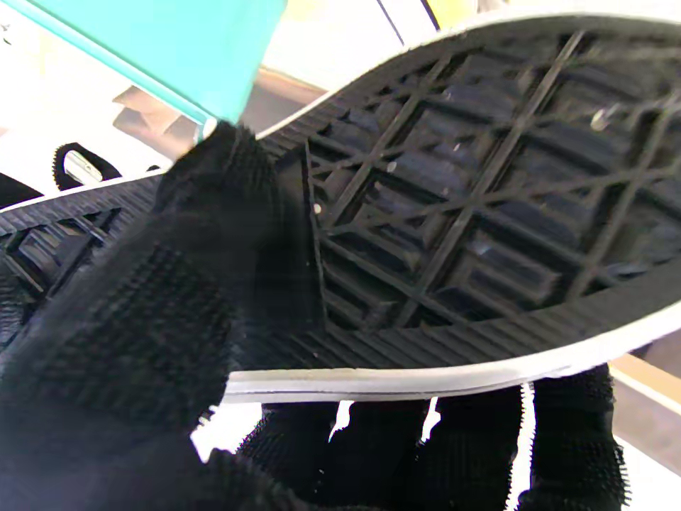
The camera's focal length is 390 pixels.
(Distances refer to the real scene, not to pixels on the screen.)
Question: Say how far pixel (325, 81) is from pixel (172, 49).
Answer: ~35.4 cm

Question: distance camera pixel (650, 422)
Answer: ~36.8 cm

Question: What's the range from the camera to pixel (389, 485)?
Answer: ~9.5 cm

